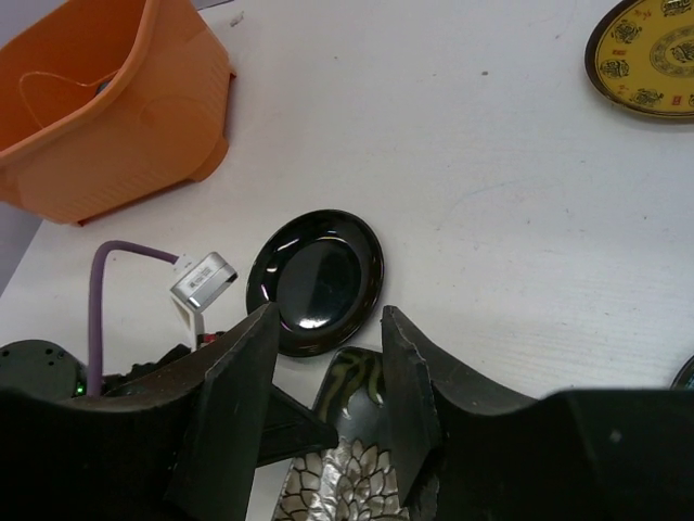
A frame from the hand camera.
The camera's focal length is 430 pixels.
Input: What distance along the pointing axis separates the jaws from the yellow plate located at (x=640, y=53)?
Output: Approximately 0.290 m
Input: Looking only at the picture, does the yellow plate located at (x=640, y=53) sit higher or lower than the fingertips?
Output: Higher
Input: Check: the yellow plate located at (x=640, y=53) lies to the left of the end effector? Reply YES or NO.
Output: NO
